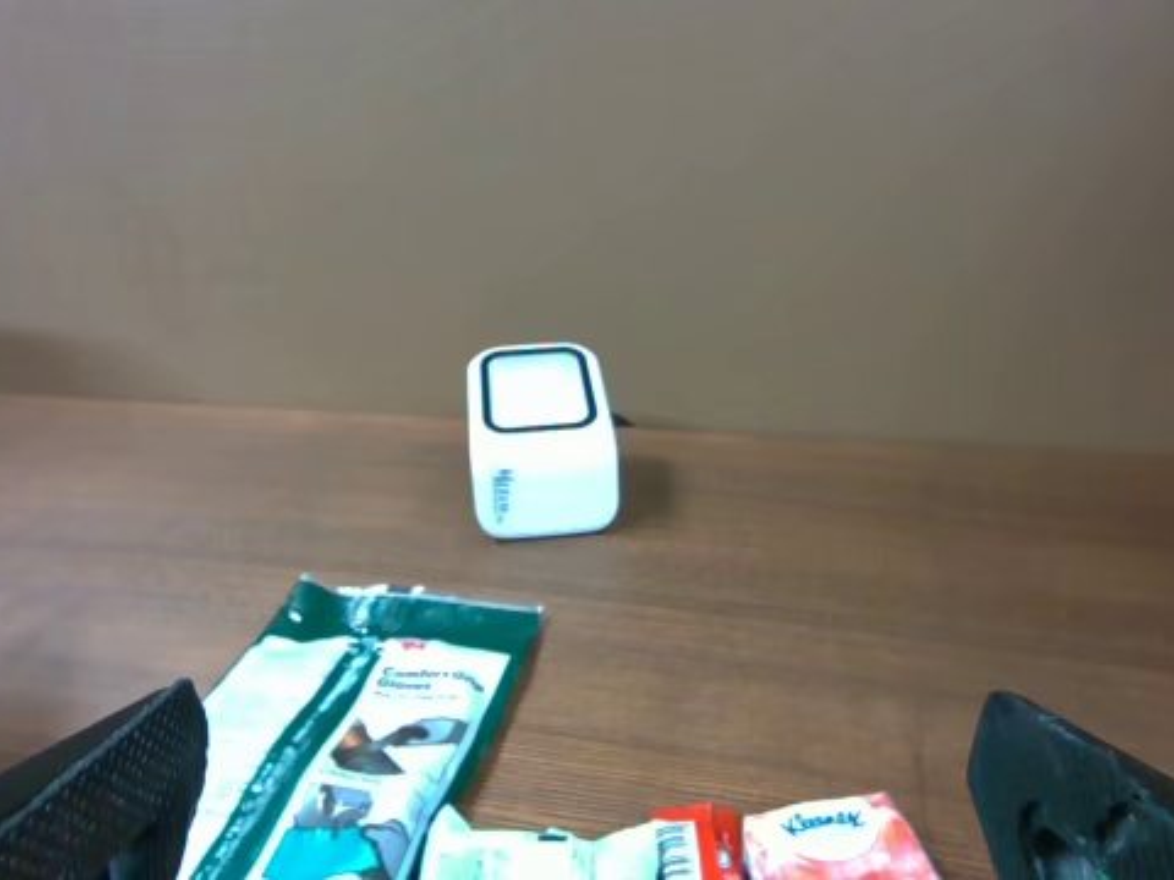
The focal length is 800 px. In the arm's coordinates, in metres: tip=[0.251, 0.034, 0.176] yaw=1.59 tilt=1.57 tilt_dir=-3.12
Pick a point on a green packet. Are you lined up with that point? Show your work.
Green packet: pixel (360, 700)
Where the gripper would land if lowered straight down: below the picture
Error right in the picture ≈ -0.106 m
Error up in the picture ≈ 0.198 m
Picture right, in the arm's axes = (cos(yaw), sin(yaw)) = (cos(1.59), sin(1.59)) = (-0.019, 1.000)
Picture up, in the arm's axes = (-sin(yaw), cos(yaw)) = (-1.000, -0.019)
Move = error right × picture right + error up × picture up = -0.106 × (-0.019, 1.000) + 0.198 × (-1.000, -0.019) = (-0.196, -0.110) m
Target = tip + move = (0.251, 0.034) + (-0.196, -0.110) = (0.055, -0.076) m
Distance to move = √((-0.196)² + (-0.110)²) = 0.225 m
Lined up (within 0.02 m)? 0.225 ≥ 0.02, so no
